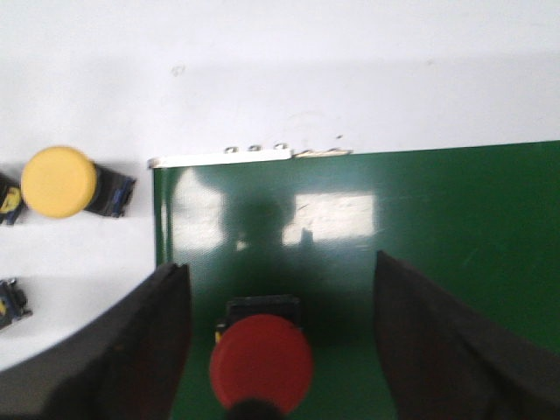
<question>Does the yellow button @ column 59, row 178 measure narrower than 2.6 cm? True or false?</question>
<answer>false</answer>
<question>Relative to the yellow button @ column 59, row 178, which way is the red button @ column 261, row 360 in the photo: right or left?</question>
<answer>right</answer>
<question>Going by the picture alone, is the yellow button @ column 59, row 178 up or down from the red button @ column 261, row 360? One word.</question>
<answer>up</answer>
